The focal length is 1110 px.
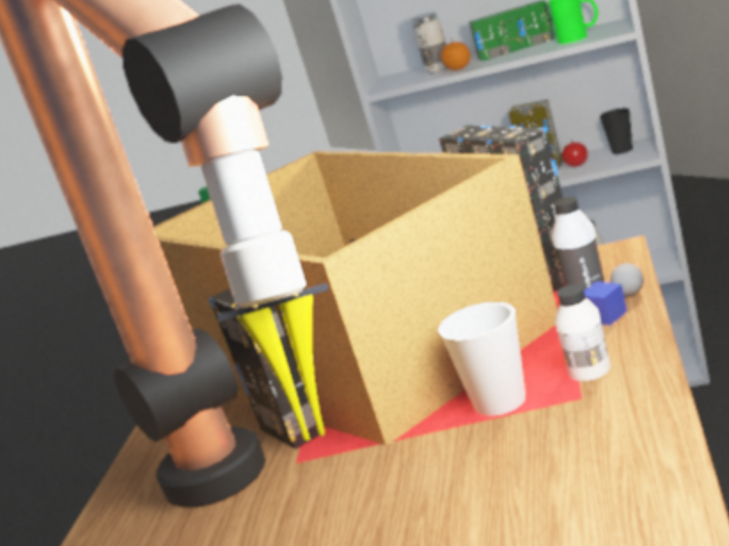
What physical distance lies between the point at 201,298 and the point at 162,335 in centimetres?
22.5

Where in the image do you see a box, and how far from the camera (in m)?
(263,380), 1.246 m

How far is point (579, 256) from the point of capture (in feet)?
4.496

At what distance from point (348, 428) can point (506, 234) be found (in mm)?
289

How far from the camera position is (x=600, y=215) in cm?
287.2

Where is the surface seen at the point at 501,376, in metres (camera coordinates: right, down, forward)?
(0.145, 0.111, 1.171)

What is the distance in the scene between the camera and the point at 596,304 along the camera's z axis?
1.311m

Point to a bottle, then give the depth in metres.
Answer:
[580,334], 1.182 metres

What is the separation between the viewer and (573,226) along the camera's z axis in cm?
136.4

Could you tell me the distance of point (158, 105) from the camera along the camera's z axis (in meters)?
0.925

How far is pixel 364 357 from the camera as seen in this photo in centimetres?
117.6

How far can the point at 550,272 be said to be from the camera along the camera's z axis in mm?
1442

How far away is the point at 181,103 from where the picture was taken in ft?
2.937

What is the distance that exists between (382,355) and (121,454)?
39.6 cm

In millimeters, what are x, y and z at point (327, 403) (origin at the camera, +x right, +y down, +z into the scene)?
(-41, 148, 1262)

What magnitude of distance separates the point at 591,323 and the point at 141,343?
47.0 cm

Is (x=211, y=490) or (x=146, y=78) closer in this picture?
(x=146, y=78)
